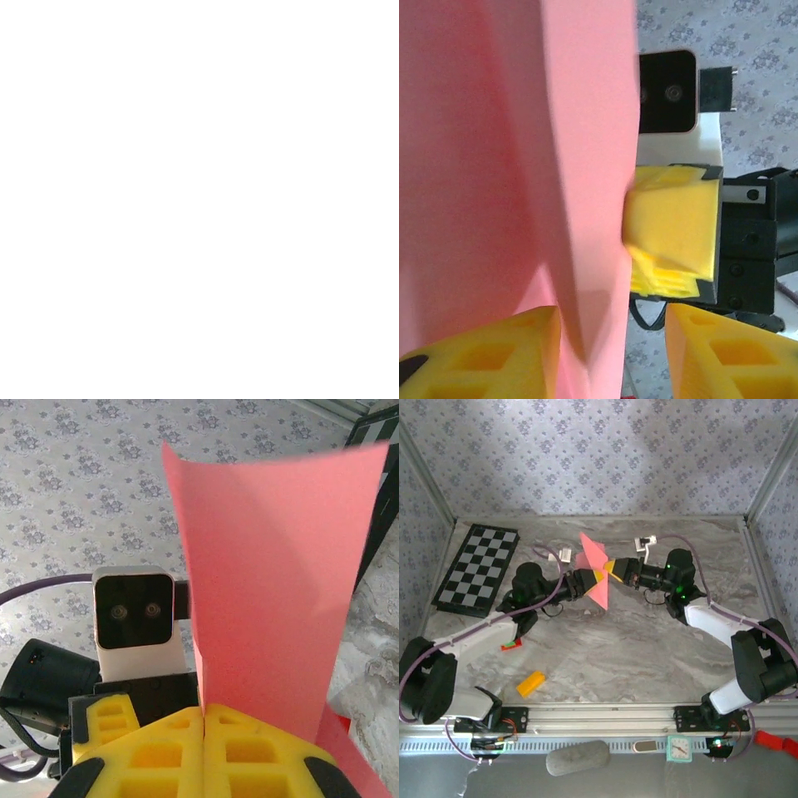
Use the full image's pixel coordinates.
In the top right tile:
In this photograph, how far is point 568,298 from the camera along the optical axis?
0.08 m

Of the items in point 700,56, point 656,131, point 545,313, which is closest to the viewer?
point 545,313

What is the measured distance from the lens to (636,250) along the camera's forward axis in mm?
97

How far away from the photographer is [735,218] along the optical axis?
0.17 meters

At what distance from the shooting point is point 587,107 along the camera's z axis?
0.07 m

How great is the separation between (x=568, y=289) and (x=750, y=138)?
0.60m

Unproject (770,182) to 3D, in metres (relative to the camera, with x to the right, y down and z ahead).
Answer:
(0.087, -0.009, 0.163)

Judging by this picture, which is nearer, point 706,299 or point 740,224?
point 706,299

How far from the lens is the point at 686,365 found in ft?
0.22

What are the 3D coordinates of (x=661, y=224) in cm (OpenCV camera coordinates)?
(1.9, 0.8, 9.8)

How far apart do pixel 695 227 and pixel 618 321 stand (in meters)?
0.04

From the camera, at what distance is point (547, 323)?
0.08 m

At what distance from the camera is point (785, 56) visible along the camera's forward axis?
0.56 meters

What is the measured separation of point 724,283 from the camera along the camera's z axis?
15.3cm

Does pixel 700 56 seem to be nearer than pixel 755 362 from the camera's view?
No

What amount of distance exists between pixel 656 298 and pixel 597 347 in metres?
0.06

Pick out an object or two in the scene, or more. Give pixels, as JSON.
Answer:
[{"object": "sheet", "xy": [461, 166]}]
